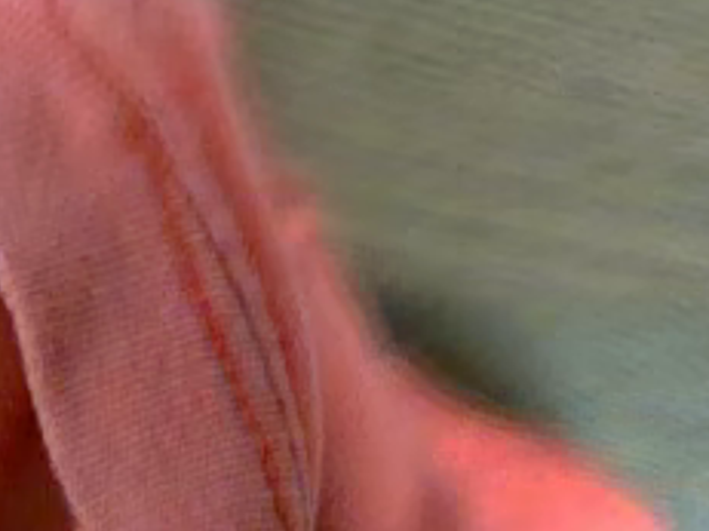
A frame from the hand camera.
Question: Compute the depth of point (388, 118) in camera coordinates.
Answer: 18.0 centimeters.

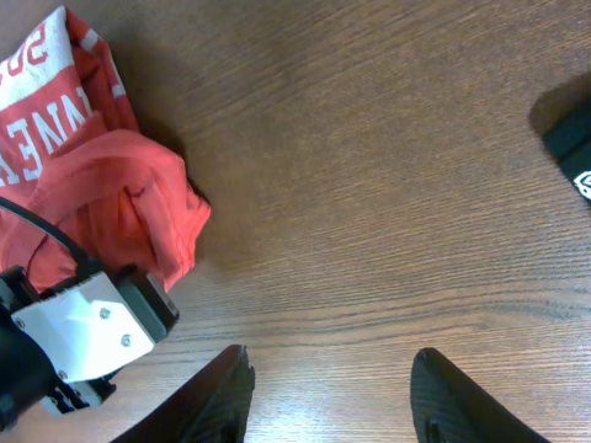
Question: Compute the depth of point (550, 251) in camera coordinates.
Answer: 20.3 centimeters.

